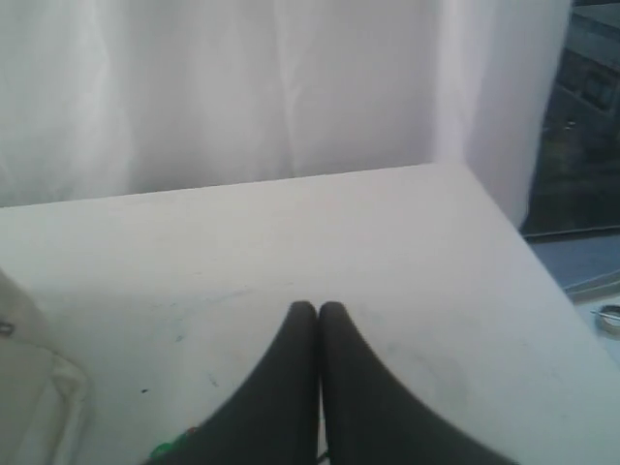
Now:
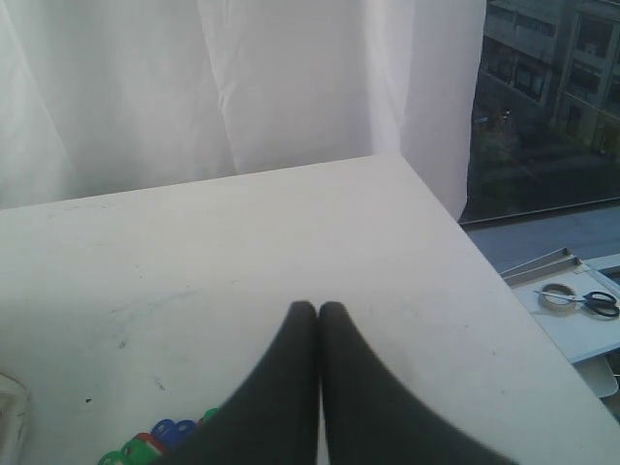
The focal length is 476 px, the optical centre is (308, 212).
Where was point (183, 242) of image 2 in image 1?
[240, 241]
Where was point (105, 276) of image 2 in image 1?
[165, 270]
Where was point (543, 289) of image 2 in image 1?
[602, 309]
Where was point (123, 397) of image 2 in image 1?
[180, 391]
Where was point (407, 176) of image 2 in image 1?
[469, 187]
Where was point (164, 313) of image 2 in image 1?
[220, 310]
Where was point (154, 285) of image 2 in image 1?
[212, 282]
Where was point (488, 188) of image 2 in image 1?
[549, 201]
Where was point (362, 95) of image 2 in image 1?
[425, 101]
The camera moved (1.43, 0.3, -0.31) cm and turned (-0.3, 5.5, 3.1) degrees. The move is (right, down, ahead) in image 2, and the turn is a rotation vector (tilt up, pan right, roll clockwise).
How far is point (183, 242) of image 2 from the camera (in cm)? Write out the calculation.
Match in image 1: (240, 241)
Lens distortion: small
With the camera's turn undone = (240, 241) rotated by (0.3, -5.5, -3.1) degrees = (194, 244)
Parallax in x = 194 - 183 = 11 px
Pixels from centre = 194 - 308 = -114 px
Depth = (focal length × move right - pixels from centre × move ahead) / parallax = (476 × 1.43 - (-114) × (-0.31)) / 11 = (680.68 - 35.34) / 11 = 645.34 / 11 = 58.7 cm
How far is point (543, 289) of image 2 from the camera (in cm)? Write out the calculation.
Match in image 1: (602, 309)
Lens distortion: small
With the camera's turn undone = (602, 309) rotated by (0.3, -5.5, -3.1) degrees = (546, 287)
Parallax in x = 546 - 543 = 3 px, too small to triangulate
Estimated depth ≈ 138.0 cm
